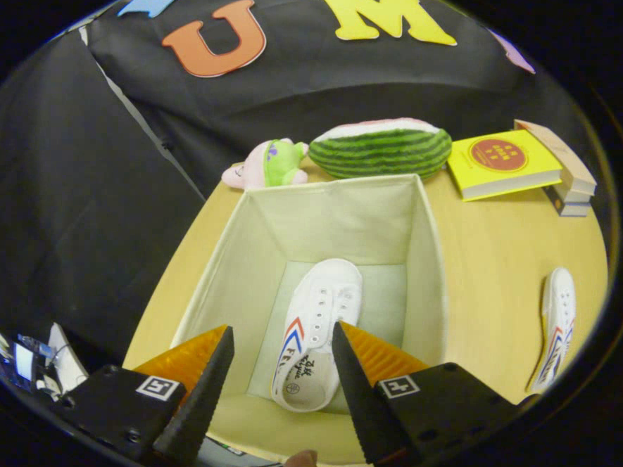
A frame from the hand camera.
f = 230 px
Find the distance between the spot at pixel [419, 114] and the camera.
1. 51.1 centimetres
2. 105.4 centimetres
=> 1
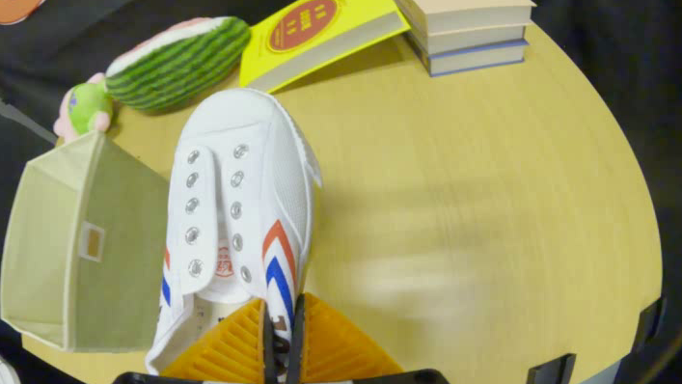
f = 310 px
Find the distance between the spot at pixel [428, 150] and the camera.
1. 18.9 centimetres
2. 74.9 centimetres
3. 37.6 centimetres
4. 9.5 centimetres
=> 3
